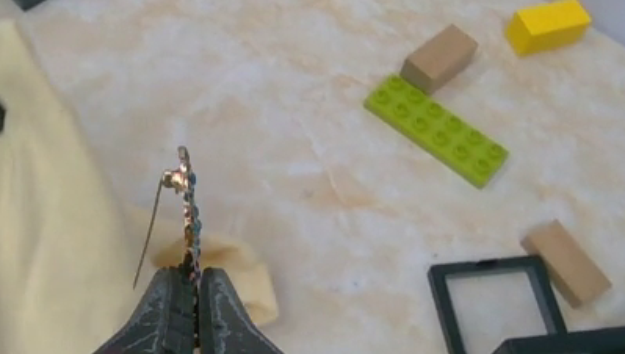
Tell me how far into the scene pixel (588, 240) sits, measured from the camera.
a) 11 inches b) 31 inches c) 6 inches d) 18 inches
d
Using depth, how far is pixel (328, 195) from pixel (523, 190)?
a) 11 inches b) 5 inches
b
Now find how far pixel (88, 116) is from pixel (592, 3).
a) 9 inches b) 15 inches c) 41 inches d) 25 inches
b
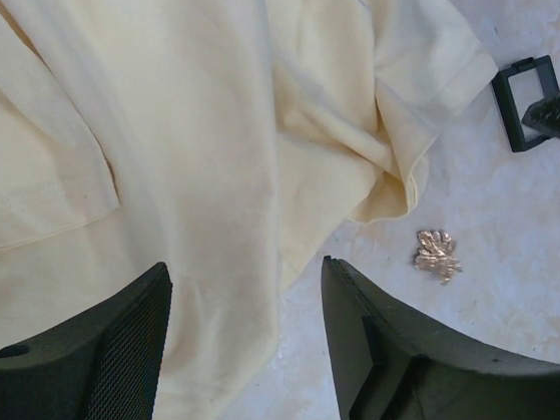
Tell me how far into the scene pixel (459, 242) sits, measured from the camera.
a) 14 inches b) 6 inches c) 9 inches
a
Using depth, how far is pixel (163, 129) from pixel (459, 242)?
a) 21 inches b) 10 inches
b
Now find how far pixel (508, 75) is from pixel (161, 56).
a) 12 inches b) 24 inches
a
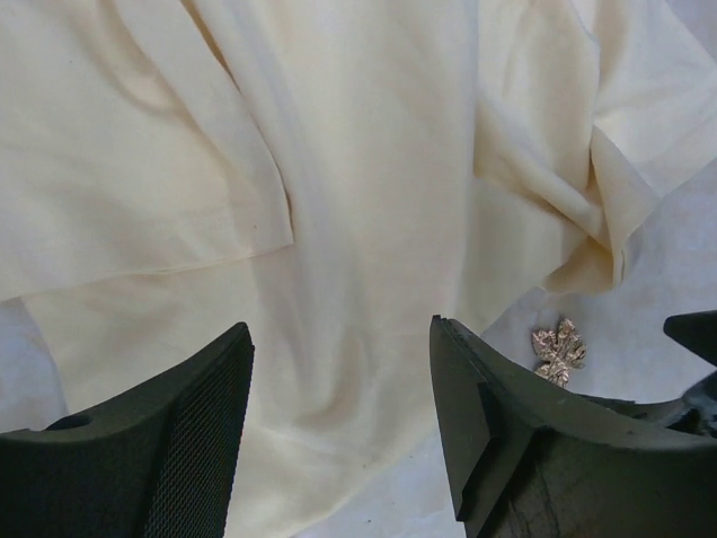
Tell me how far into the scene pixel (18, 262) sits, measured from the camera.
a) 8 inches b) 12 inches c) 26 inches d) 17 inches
a
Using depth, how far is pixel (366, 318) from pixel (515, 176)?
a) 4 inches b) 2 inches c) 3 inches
a
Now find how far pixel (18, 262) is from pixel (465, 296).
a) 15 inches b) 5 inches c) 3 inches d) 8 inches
d
